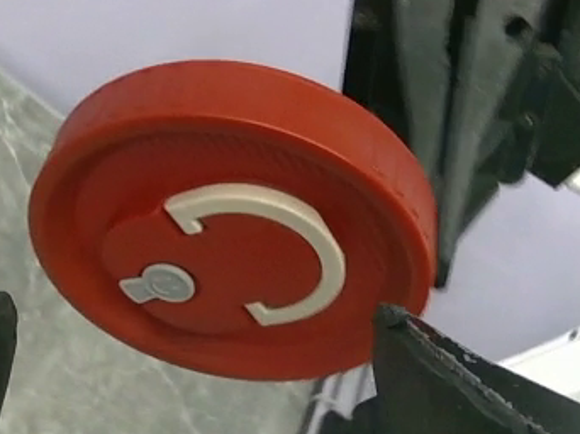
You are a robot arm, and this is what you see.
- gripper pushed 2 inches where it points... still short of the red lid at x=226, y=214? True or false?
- false
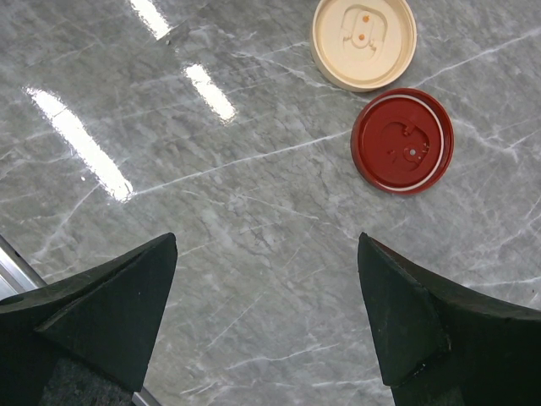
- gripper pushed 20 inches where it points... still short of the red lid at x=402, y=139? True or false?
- false
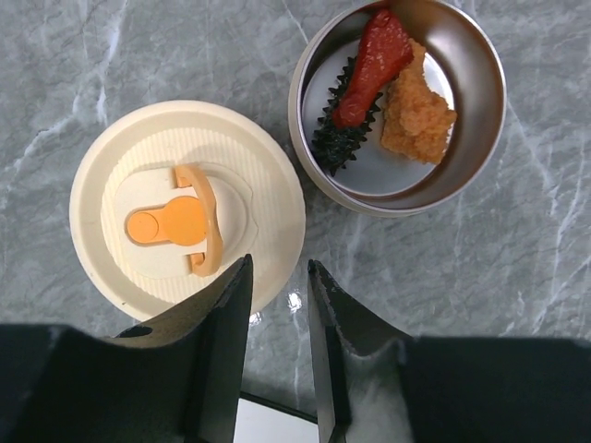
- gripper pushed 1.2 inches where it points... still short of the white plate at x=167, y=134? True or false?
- true
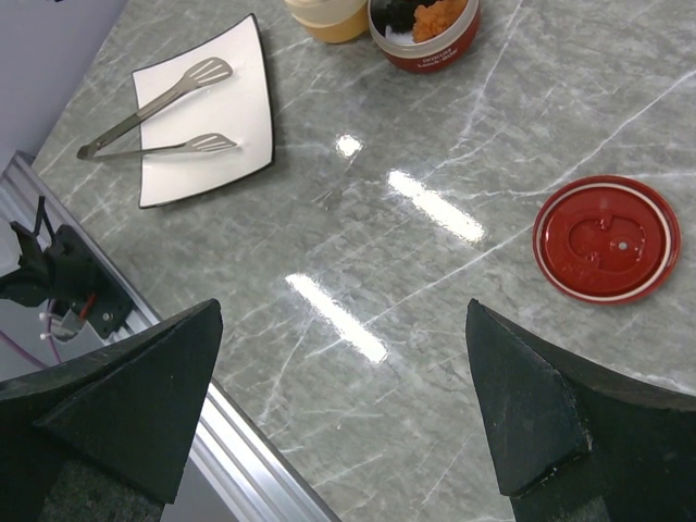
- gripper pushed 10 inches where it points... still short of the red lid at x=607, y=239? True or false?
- false
